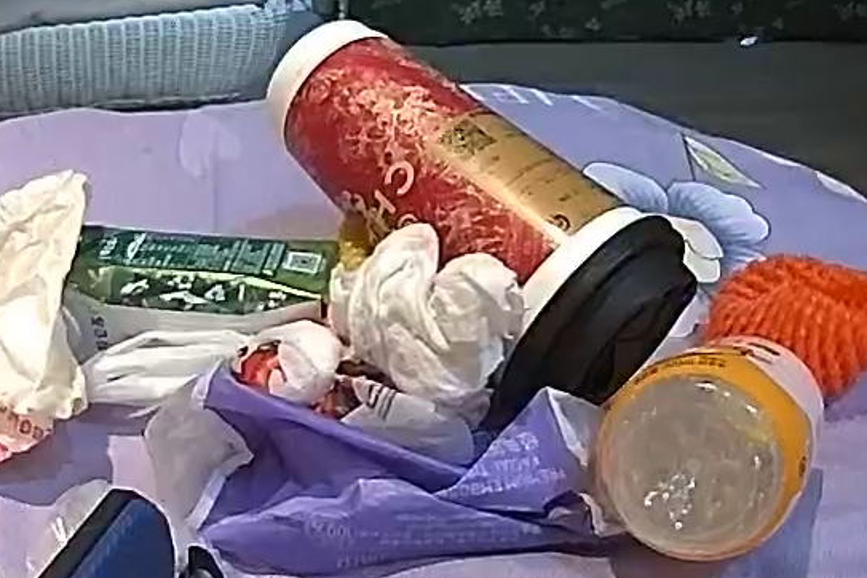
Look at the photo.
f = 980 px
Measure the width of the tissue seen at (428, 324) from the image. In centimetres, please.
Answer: 4.2 cm
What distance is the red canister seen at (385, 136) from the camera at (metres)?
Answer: 0.363 m
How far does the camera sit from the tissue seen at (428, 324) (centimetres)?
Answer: 30.0 cm
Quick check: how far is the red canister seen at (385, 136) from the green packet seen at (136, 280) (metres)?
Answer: 0.109 m
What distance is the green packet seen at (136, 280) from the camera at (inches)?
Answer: 13.4 in
